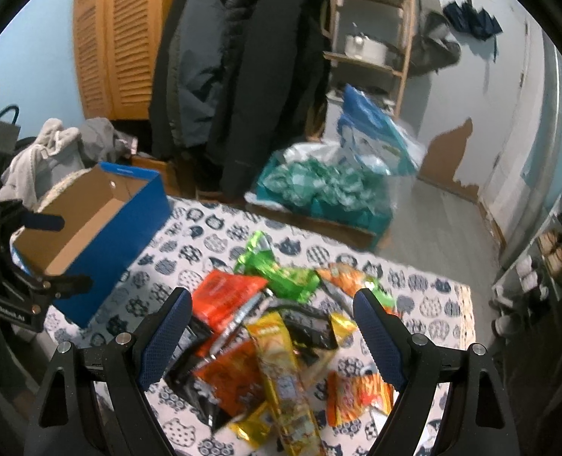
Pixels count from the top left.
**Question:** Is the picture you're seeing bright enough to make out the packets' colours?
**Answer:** Yes, bright enough

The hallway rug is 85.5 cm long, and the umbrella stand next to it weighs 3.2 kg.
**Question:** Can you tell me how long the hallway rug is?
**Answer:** The hallway rug is 85.5 cm long.

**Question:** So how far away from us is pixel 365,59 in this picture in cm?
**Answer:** around 57.0 centimeters

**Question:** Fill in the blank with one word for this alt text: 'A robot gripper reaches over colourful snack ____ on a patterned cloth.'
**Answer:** packets

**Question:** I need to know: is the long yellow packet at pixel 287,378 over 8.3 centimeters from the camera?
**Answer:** yes

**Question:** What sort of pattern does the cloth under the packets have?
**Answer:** It has small dark motifs scattered over a white background.

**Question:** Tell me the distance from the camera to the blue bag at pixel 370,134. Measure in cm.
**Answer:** around 43.7 centimeters

